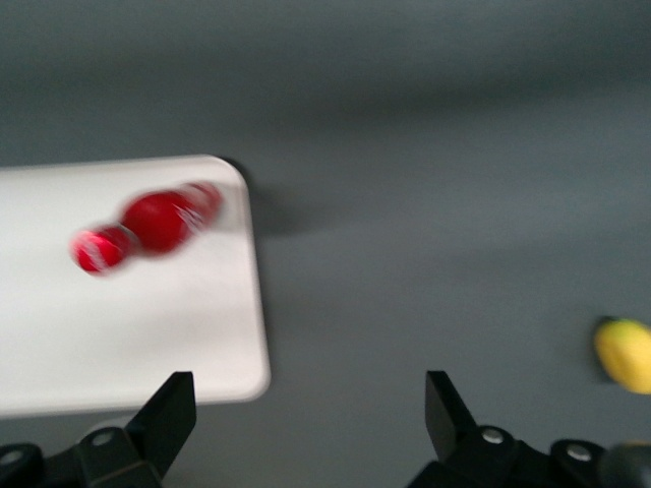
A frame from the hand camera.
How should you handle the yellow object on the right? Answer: Grip it gently around its sides.
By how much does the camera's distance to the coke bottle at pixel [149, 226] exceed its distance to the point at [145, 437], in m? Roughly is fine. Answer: ~0.15 metres
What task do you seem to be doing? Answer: You seem to be sorting objects between a white tray and the grey surface.
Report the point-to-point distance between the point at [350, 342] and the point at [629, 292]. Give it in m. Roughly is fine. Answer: ~0.31 metres
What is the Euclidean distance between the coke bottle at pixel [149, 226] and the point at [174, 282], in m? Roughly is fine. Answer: ~0.17 metres
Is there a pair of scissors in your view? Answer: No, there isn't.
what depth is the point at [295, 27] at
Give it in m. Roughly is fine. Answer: ~0.35 metres
